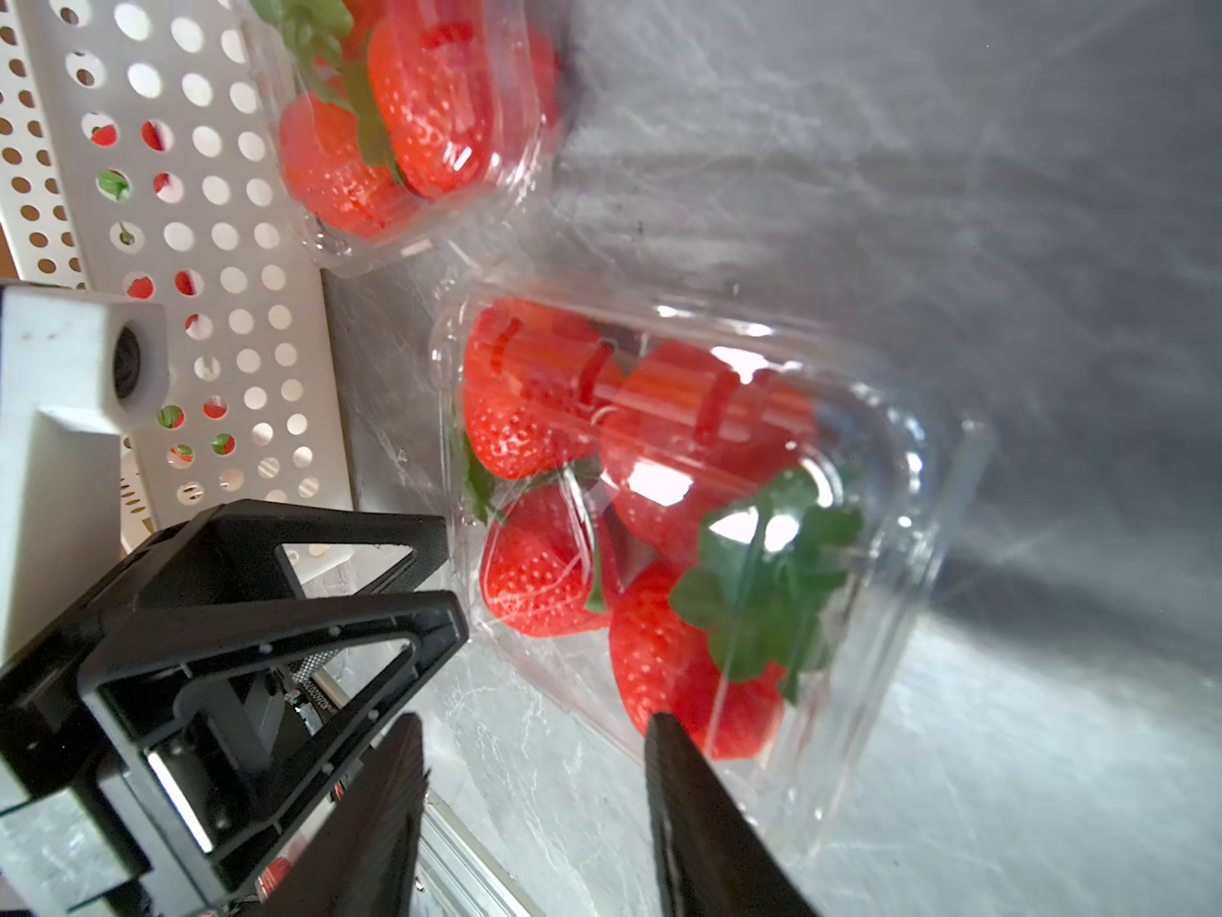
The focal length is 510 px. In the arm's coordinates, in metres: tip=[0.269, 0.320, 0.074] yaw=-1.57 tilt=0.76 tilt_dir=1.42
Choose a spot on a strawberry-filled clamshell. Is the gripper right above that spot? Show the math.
Strawberry-filled clamshell: pixel (710, 494)
Where the gripper would land: (623, 658)
Offset right in the image ≈ 0.013 m
Offset up in the image ≈ 0.041 m
Image right, in the arm's axes = (cos(yaw), sin(yaw)) = (cos(-1.57), sin(-1.57)) = (0.001, -1.000)
Image up, in the arm's axes = (-sin(yaw), cos(yaw)) = (1.000, 0.001)
Move = offset right × image right + offset up × image up = 0.013 × (0.001, -1.000) + 0.041 × (1.000, 0.001) = (0.041, -0.013) m
New position = tip + move = (0.269, 0.320) + (0.041, -0.013) = (0.310, 0.307) m
Length of the move = √(0.041² + (-0.013)²) = 0.043 m
Lined up (within 0.02 m)? 0.043 ≥ 0.02, so no
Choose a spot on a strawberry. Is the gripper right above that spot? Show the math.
Strawberry: pixel (664, 670)
Where the gripper would land: (623, 658)
Offset right in the image ≈ 0.009 m
Offset up in the image ≈ 0.002 m
Image right, in the arm's axes = (cos(yaw), sin(yaw)) = (cos(-1.57), sin(-1.57)) = (0.001, -1.000)
Image up, in the arm's axes = (-sin(yaw), cos(yaw)) = (1.000, 0.001)
Move = offset right × image right + offset up × image up = 0.009 × (0.001, -1.000) + 0.002 × (1.000, 0.001) = (0.002, -0.009) m
New position = tip + move = (0.269, 0.320) + (0.002, -0.009) = (0.271, 0.311) m
Length of the move = √(0.002² + (-0.009)²) = 0.009 m
Lined up (within 0.02 m)? 0.009 < 0.02, so yes
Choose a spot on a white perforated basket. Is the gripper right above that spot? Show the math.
White perforated basket: pixel (63, 68)
Where the gripper would land: (623, 658)
Offset right in the image ≈ -0.175 m
Offset up in the image ≈ 0.124 m
Image right, in the arm's axes = (cos(yaw), sin(yaw)) = (cos(-1.57), sin(-1.57)) = (0.001, -1.000)
Image up, in the arm's axes = (-sin(yaw), cos(yaw)) = (1.000, 0.001)
Move = offset right × image right + offset up × image up = -0.175 × (0.001, -1.000) + 0.124 × (1.000, 0.001) = (0.124, 0.175) m
New position = tip + move = (0.269, 0.320) + (0.124, 0.175) = (0.393, 0.495) m
Length of the move = √(0.124² + 0.175²) = 0.214 m
Lined up (within 0.02 m)? 0.214 ≥ 0.02, so no
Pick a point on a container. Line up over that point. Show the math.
Container: pixel (405, 90)
Where the gripper would land: (623, 658)
Offset right in the image ≈ -0.054 m
Offset up in the image ≈ 0.107 m
Image right, in the arm's axes = (cos(yaw), sin(yaw)) = (cos(-1.57), sin(-1.57)) = (0.001, -1.000)
Image up, in the arm's axes = (-sin(yaw), cos(yaw)) = (1.000, 0.001)
Move = offset right × image right + offset up × image up = -0.054 × (0.001, -1.000) + 0.107 × (1.000, 0.001) = (0.107, 0.054) m
New position = tip + move = (0.269, 0.320) + (0.107, 0.054) = (0.376, 0.374) m
Length of the move = √(0.107² + 0.054²) = 0.120 m
Already lined up (within 0.02 m)? 0.120 ≥ 0.02, so no
